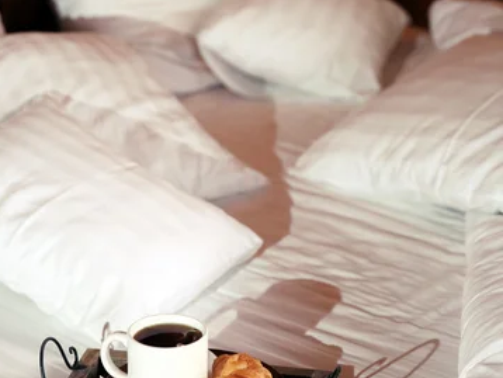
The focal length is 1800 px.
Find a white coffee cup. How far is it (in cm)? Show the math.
Pixel: (159, 363)
Edge pixels: (101, 359), (207, 366)
Apparent span = sqrt((207 - 101)^2 + (366 - 359)^2) = 106 px
Actual span: about 12.5 cm
Distance = focal length * actual span / apparent span = 1800 * 12.5 / 106 = 212.3 cm
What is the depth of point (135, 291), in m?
2.415
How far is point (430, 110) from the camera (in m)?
2.901
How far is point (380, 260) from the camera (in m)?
2.655
